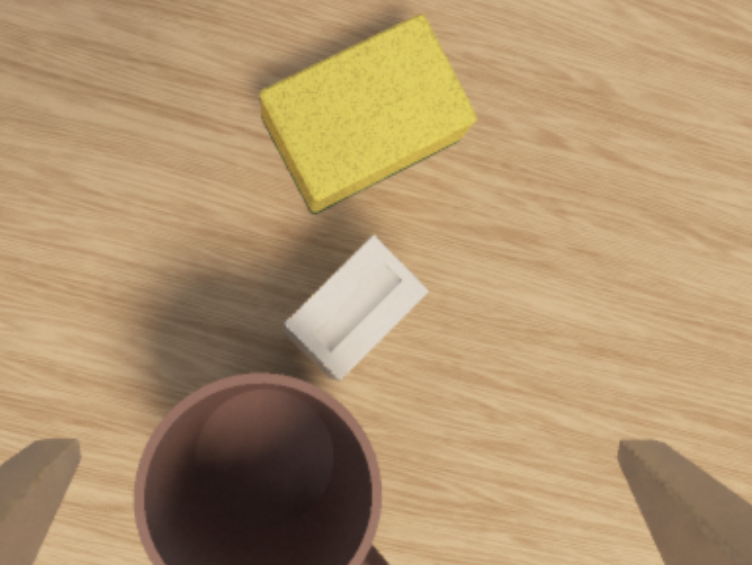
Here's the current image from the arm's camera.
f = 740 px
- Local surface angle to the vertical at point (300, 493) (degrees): 90 degrees
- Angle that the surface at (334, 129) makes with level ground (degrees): 0 degrees
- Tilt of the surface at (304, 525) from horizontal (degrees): 84 degrees
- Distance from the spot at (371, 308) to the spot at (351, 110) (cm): 11 centimetres
